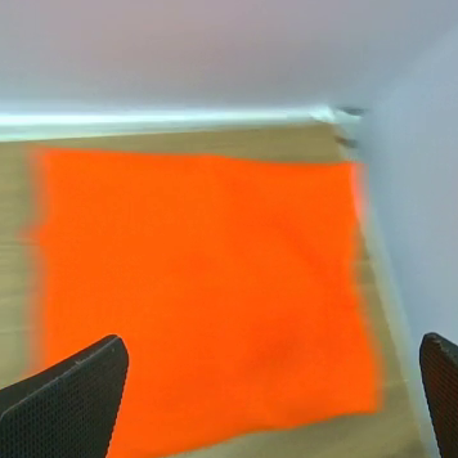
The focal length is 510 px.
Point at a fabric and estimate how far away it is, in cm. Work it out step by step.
Pixel: (214, 260)
Edge pixels: (35, 314), (353, 276)
Size in pixels = sqrt((353 - 35)^2 + (314 - 276)^2) = 320 px
Physical size: about 24.0 cm
Depth = focal length * physical size / size in pixels = 510 * 24.0 / 320 = 38.2 cm
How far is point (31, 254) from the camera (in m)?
0.32
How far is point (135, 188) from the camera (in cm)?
35.4
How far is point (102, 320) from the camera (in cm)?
32.7
